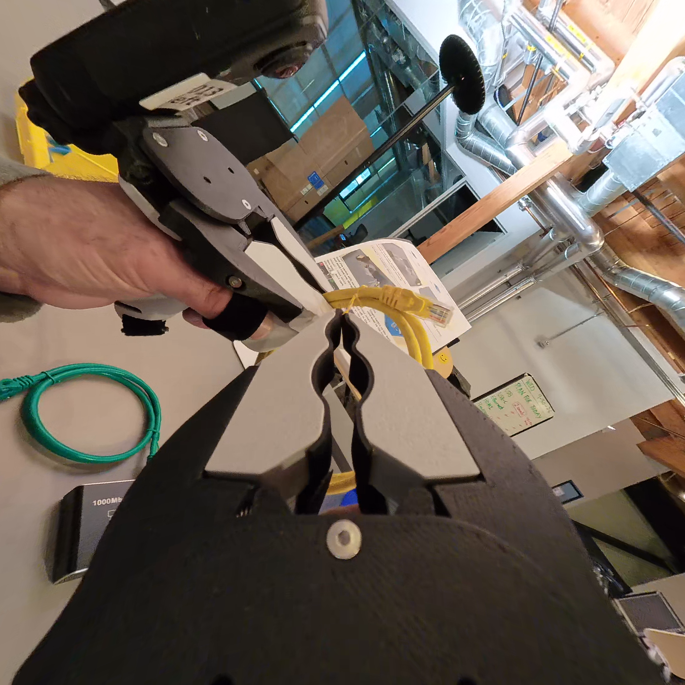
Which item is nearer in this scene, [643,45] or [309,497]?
[309,497]

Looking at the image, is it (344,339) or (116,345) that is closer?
(344,339)

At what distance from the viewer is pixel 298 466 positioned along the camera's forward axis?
6.8 centimetres

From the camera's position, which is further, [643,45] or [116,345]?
[643,45]

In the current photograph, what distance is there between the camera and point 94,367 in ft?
1.024

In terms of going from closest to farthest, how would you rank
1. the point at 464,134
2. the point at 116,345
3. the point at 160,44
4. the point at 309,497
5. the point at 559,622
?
the point at 559,622 < the point at 160,44 < the point at 309,497 < the point at 116,345 < the point at 464,134

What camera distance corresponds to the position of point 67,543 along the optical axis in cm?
21.8

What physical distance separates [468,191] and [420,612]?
188.37 inches

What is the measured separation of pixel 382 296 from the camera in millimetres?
158

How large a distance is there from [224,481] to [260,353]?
0.789 ft

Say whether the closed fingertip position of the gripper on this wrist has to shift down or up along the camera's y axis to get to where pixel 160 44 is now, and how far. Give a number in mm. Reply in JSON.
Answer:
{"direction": "up", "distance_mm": 89}

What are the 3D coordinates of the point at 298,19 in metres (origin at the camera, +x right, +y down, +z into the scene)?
(-0.015, -0.108, 0.096)

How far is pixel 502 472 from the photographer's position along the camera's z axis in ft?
0.212

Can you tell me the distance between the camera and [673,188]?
227.5 centimetres

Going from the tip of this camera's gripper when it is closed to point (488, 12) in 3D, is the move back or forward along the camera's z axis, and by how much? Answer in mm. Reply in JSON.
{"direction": "forward", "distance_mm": 2212}

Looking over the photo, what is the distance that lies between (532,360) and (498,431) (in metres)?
4.935

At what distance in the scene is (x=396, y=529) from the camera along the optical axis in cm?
5.1

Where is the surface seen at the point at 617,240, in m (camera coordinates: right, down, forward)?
(3.157, -1.172, 3.296)

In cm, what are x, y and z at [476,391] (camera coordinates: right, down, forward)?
(204.3, 74.5, 439.5)

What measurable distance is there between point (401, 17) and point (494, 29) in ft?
3.544

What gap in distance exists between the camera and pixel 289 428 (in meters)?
0.074

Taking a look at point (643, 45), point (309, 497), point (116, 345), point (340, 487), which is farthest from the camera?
point (643, 45)

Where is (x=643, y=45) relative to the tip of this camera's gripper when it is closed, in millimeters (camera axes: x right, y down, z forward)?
(1788, -1753, 1556)

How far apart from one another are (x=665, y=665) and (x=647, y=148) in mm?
2974

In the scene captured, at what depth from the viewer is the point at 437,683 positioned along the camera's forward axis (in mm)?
36

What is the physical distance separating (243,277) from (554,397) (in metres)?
5.089

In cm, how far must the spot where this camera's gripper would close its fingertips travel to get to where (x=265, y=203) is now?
9.4
